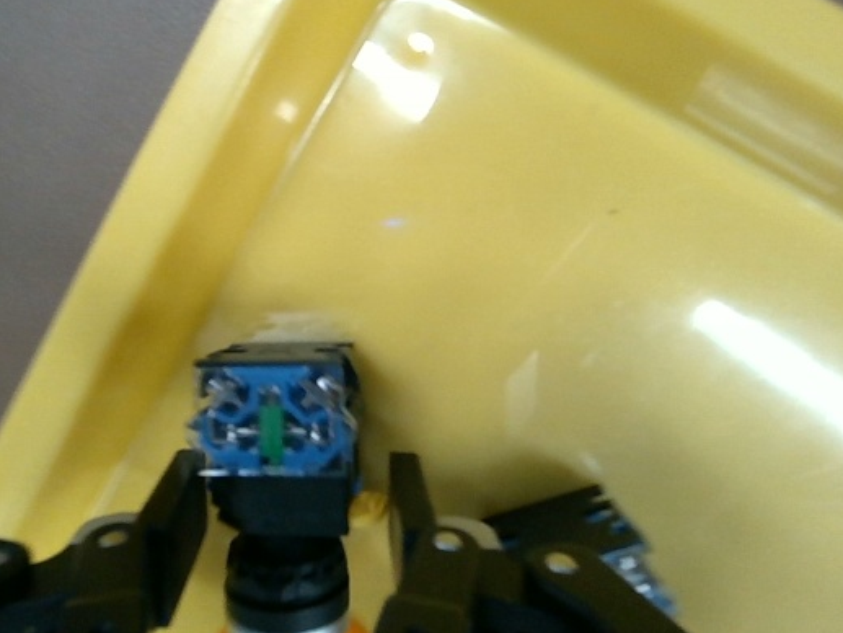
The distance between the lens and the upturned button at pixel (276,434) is 13 cm.
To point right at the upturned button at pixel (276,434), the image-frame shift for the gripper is up.
